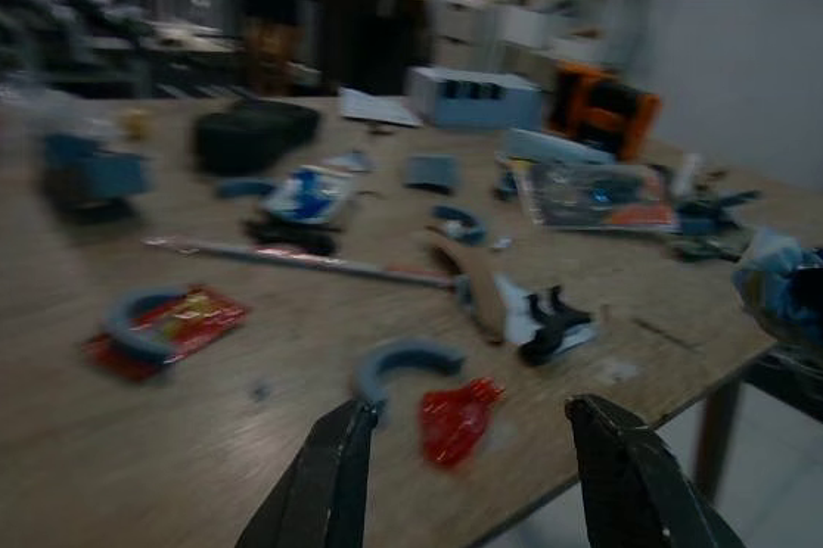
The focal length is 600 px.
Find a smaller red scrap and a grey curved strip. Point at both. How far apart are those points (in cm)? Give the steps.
Smaller red scrap: pixel (455, 416), depth ≈ 28.1 cm
Grey curved strip: pixel (143, 345), depth ≈ 27.4 cm
Offset in the image plane ≈ 14.8 cm
Depth offset = 28.1 - 27.4 = 0.7 cm
Straight-line distance = sqrt(offset in the image plane^2 + depth offset^2) = sqrt(14.8^2 + 0.7^2) = 14.8 cm
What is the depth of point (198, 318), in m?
0.312
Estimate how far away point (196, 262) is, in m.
0.369
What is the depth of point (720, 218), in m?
0.589
